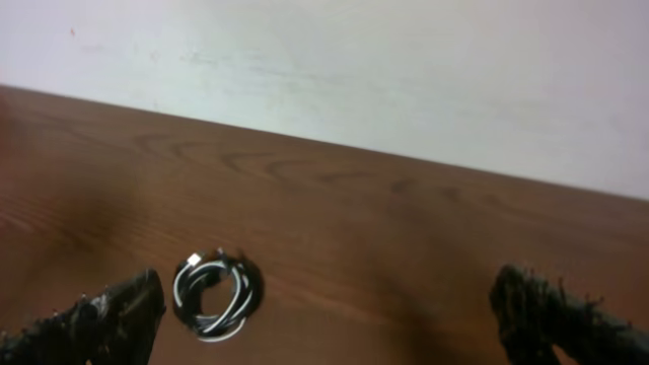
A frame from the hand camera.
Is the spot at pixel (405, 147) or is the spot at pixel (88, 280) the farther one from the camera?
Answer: spot at pixel (405, 147)
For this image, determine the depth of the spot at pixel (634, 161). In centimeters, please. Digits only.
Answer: 53.8
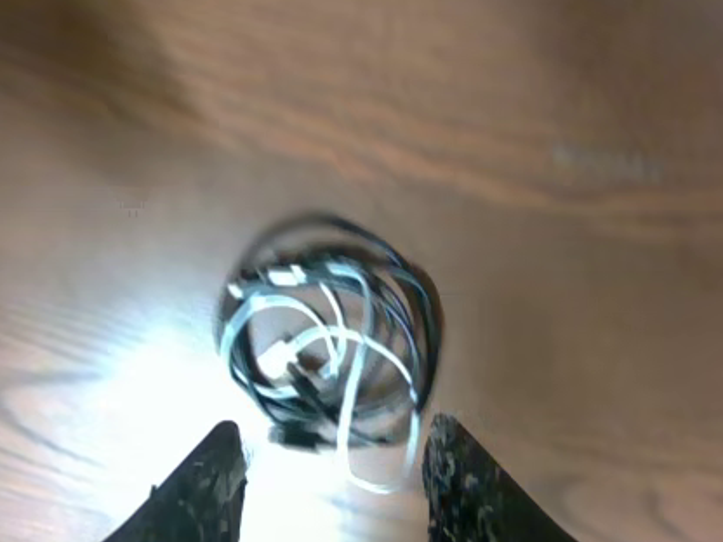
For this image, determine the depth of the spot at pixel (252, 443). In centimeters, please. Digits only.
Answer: 41.7
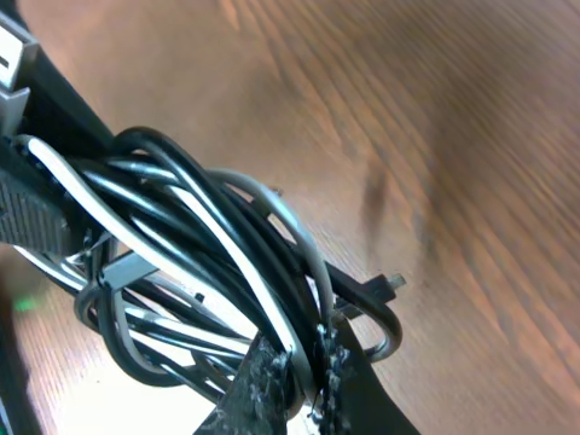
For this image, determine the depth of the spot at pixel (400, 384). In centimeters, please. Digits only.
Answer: 28.0
